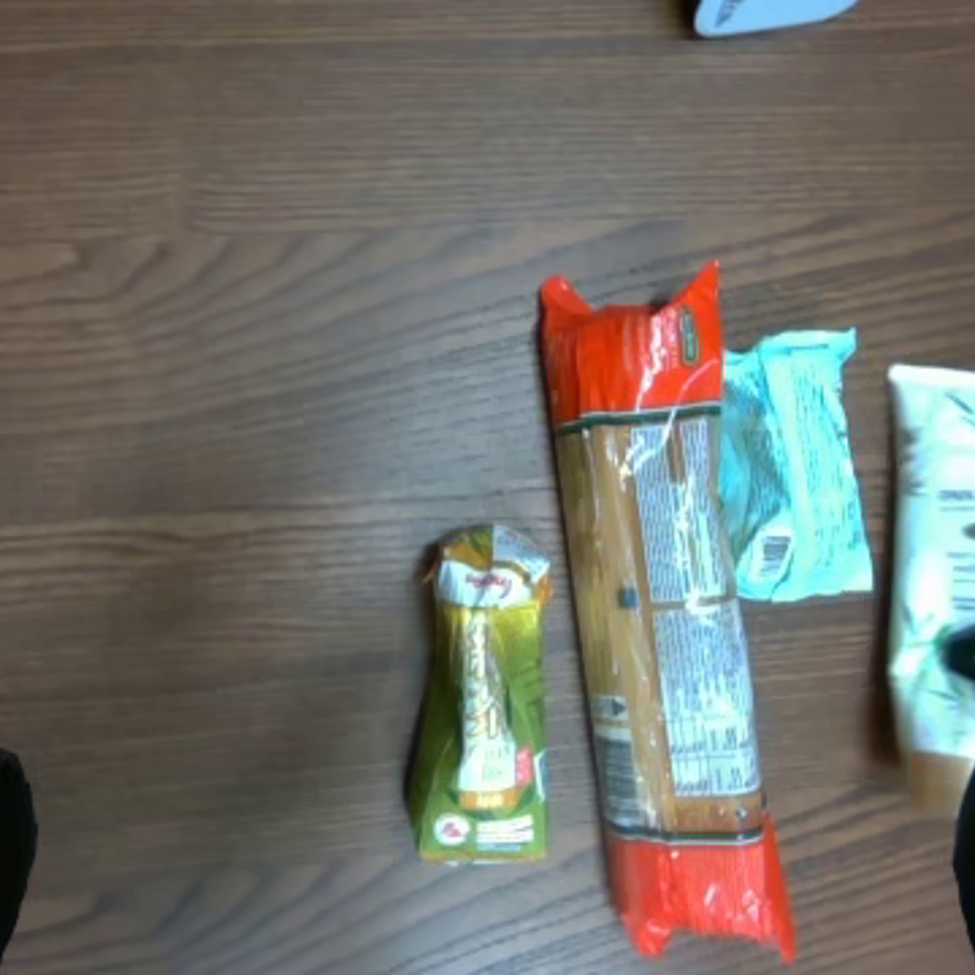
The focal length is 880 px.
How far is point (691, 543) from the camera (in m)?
0.367
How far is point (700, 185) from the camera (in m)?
0.430
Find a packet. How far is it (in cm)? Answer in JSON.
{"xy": [629, 356], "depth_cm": 37.3}
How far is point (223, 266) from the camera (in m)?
0.396
